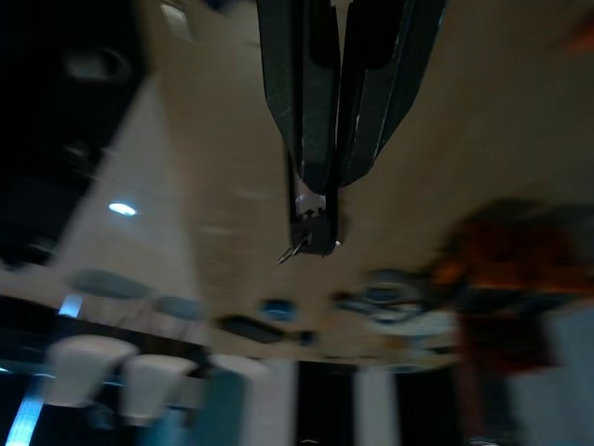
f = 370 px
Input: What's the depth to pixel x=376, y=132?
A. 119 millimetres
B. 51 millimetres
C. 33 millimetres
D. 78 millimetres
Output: D. 78 millimetres
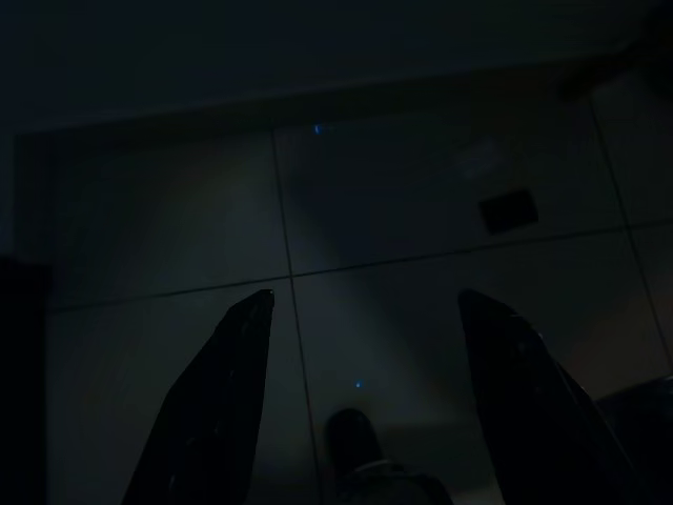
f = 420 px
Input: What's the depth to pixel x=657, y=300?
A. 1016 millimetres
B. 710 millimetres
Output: B. 710 millimetres
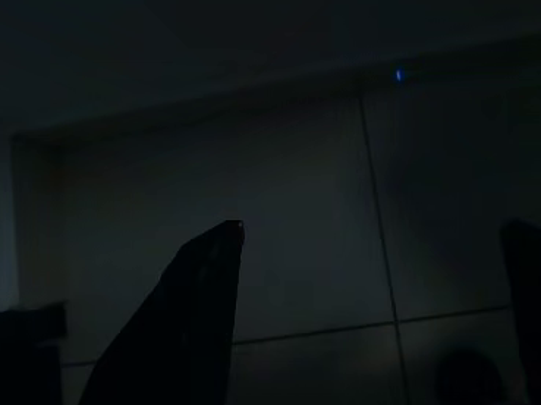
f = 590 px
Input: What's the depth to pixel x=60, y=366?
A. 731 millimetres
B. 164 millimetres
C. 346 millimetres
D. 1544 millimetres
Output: A. 731 millimetres
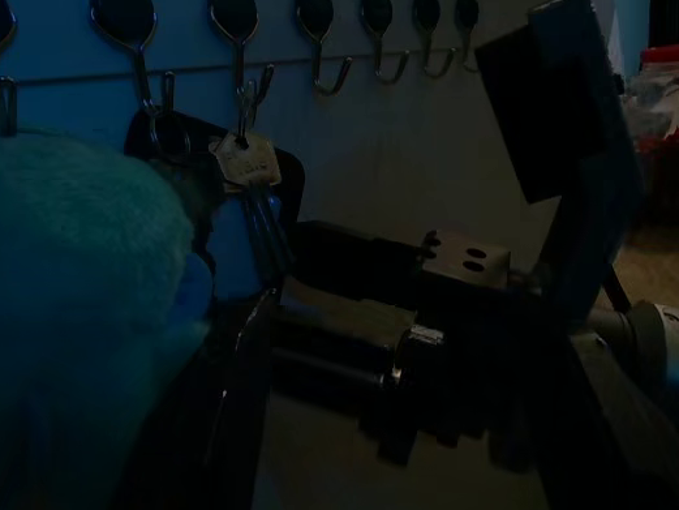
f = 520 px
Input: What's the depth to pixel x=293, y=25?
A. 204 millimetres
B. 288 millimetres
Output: A. 204 millimetres
